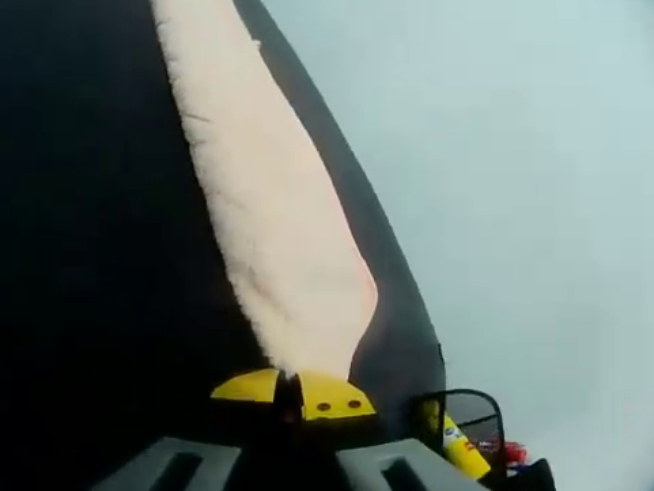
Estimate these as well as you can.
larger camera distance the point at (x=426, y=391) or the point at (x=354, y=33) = point at (x=354, y=33)
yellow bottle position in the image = (x=460, y=445)
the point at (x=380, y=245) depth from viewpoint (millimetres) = 392
